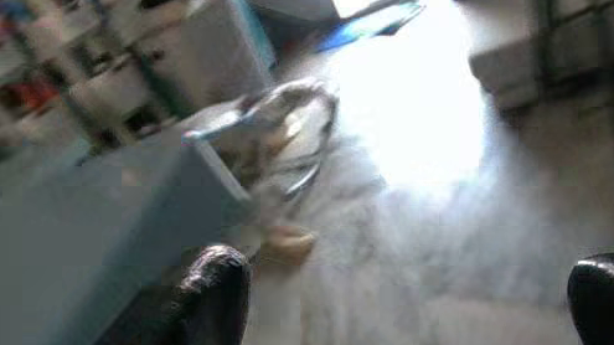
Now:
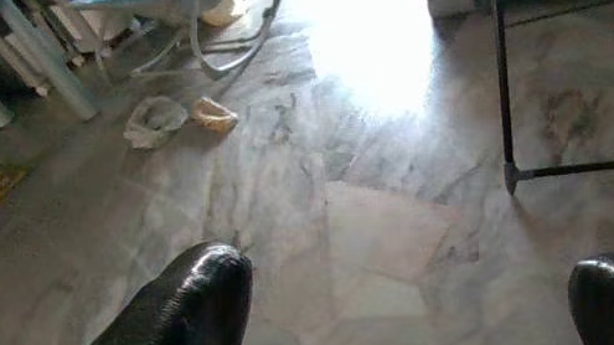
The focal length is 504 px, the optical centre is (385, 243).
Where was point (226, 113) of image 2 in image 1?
[303, 233]
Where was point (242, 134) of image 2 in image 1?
[323, 255]
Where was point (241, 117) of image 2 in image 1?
[318, 236]
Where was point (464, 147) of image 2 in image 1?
[574, 244]
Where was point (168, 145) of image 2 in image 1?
hidden
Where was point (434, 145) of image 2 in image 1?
[539, 246]
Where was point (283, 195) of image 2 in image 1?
[383, 318]
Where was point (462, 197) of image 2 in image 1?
hidden
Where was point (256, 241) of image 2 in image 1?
out of view
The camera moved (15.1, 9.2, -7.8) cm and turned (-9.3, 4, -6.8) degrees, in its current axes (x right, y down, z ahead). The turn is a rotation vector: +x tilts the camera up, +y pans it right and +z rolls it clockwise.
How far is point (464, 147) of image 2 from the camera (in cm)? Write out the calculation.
Same point in image 1: (574, 244)
Lens distortion: small
Without the rotation = (574, 244) rotated by (9.3, -4, 6.8) degrees = (540, 183)
Parallax in x = 540 - 464 = 76 px
Pixels from centre = 540 - 385 = 155 px
Depth = (focal length × move right - pixels from centre × move ahead) / parallax = (504 × 15.1 - 155 × (-7.8)) / 76 = (7610.4 - (-1209)) / 76 = 8819.4 / 76 = 116.0 cm
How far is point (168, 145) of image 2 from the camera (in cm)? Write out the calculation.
Same point in image 1: hidden, so can't triangulate
Estimated depth ≈ 144.5 cm
